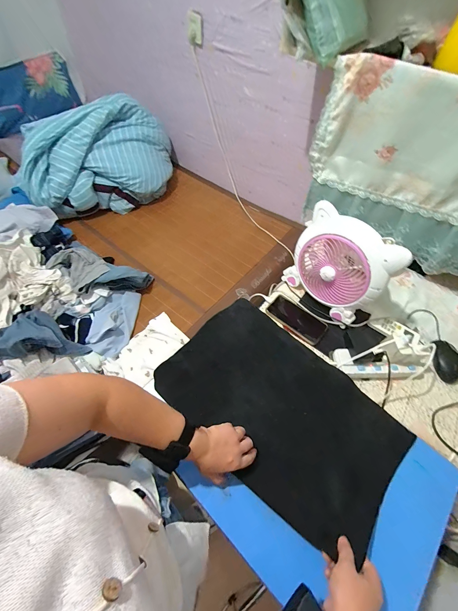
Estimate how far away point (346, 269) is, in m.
0.606
